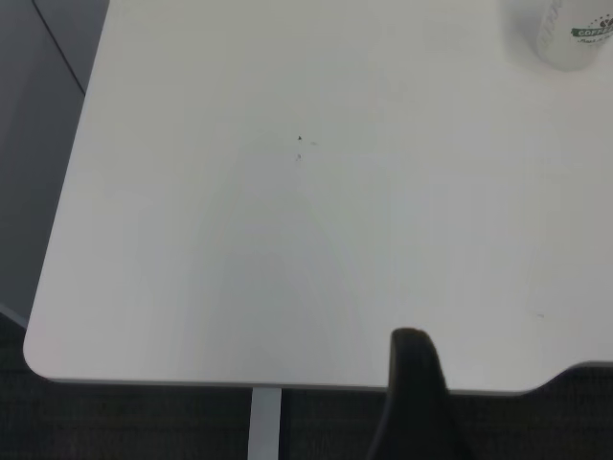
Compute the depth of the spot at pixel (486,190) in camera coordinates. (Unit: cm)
52.9 cm
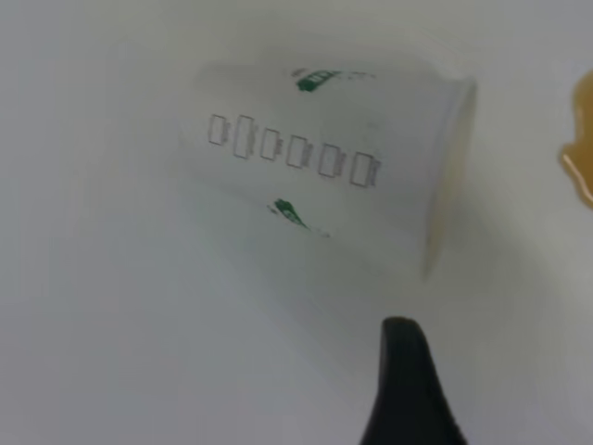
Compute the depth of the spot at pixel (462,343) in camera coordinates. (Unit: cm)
30.5 cm
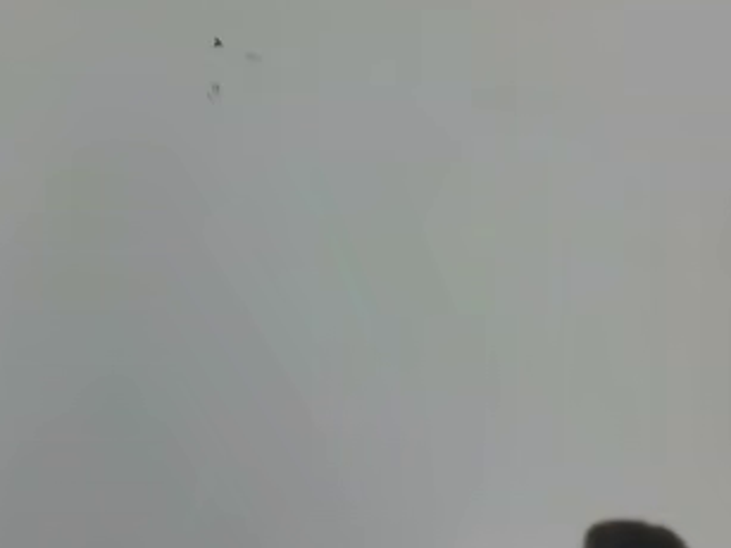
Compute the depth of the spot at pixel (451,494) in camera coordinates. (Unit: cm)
48.1 cm
